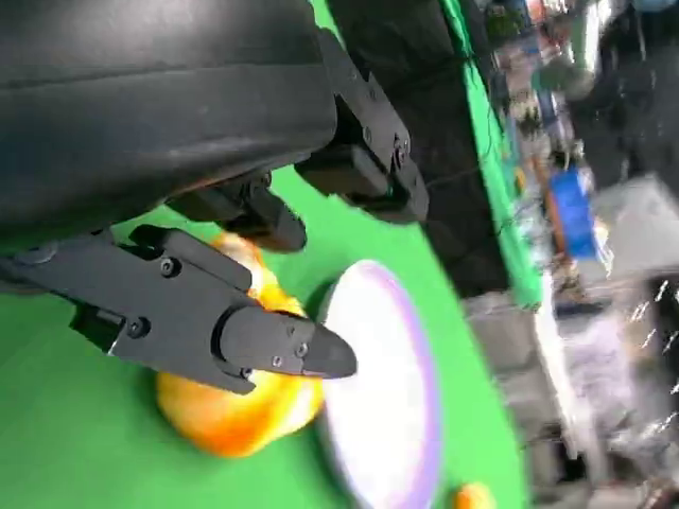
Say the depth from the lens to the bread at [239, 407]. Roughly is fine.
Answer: 17 centimetres
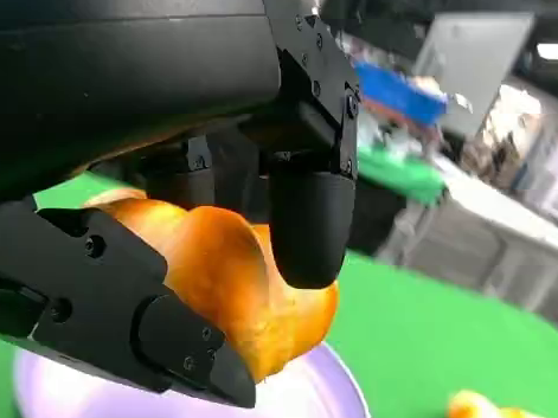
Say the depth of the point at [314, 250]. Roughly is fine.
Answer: 13 centimetres
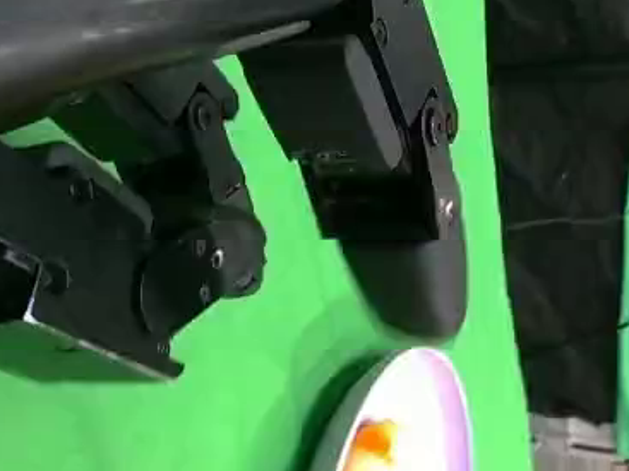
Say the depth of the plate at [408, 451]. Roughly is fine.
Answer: 40 centimetres
